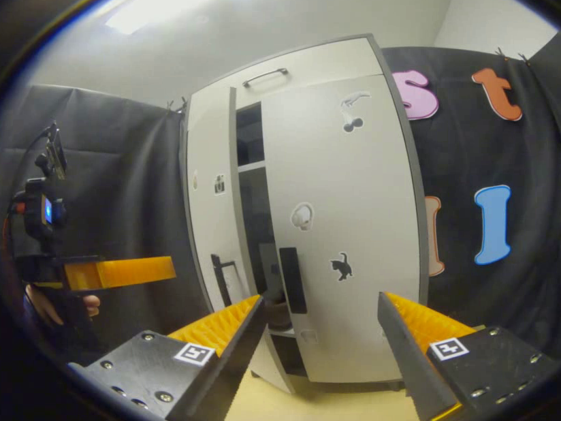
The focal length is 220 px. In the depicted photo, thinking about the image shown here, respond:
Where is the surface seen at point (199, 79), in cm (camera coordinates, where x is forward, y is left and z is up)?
(112.2, 57.1, 94.3)

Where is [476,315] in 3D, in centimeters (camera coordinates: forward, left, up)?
(46.8, -68.3, -45.1)

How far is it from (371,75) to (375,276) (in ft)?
1.38

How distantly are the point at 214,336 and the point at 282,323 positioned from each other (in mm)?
480

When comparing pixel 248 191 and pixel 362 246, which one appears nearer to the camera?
pixel 362 246

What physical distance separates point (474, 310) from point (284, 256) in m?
0.74

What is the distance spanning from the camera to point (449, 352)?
0.05 m

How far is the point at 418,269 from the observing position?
295 millimetres

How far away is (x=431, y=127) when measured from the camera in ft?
1.66

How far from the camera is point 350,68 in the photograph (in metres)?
0.33

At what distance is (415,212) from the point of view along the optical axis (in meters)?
0.29

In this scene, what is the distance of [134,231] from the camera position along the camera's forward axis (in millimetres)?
735

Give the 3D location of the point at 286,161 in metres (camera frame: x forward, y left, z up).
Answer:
(0.393, -0.009, 0.103)

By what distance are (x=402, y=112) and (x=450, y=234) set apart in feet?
1.56

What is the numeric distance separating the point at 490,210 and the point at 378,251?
18.64 inches

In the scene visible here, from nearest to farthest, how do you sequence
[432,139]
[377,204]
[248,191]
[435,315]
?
[435,315] → [377,204] → [432,139] → [248,191]

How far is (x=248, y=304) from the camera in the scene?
137mm

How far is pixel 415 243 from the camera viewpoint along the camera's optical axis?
0.30 meters

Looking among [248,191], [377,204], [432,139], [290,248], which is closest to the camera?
[377,204]

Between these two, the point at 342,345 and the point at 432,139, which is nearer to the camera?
the point at 342,345

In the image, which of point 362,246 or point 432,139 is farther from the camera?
point 432,139

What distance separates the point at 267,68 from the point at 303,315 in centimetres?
62.6

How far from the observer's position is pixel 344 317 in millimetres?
356
